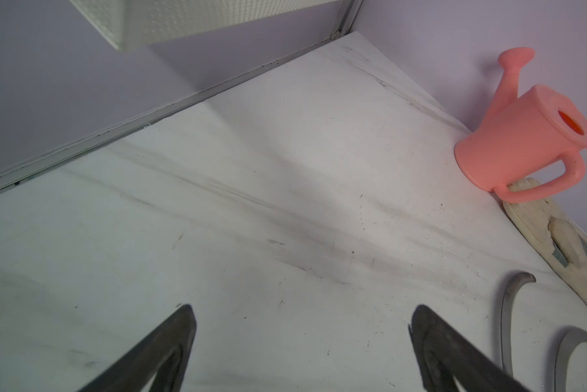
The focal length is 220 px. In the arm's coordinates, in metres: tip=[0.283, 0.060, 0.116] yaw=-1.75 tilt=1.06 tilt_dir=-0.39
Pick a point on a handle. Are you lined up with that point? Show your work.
Handle: pixel (544, 193)
Spot straight below the gripper: (264, 326)
Offset right in the picture ≈ 0.342 m
Offset up in the picture ≈ 0.144 m
Picture right, in the arm's axes = (cos(yaw), sin(yaw)) = (cos(-1.75), sin(-1.75)) = (-0.178, -0.984)
Picture up, in the arm's axes = (-sin(yaw), cos(yaw)) = (0.984, -0.178)
Move = offset right × picture right + offset up × picture up = 0.342 × (-0.178, -0.984) + 0.144 × (0.984, -0.178) = (0.081, -0.362) m
Target = tip + move = (0.283, 0.060) + (0.081, -0.362) = (0.364, -0.302) m
Length of the move = √(0.081² + (-0.362)²) = 0.371 m
Lined up (within 0.02 m)? 0.371 ≥ 0.02, so no
